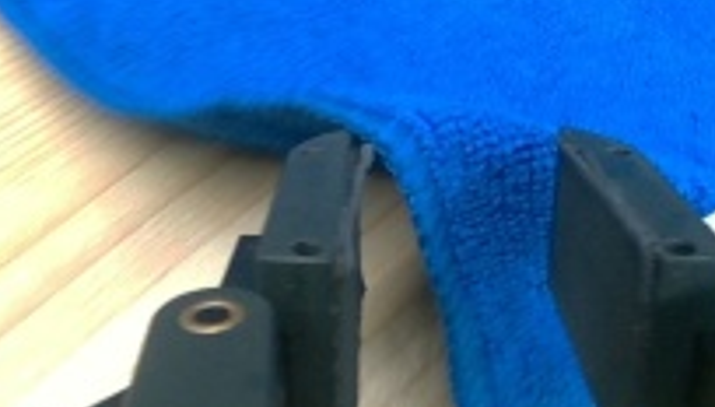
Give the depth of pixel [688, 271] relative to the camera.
around 73 mm
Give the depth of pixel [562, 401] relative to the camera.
around 111 mm
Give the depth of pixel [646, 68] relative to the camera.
around 161 mm
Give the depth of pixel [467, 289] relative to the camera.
around 110 mm
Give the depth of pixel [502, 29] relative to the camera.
around 163 mm
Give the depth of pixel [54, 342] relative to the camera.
around 134 mm
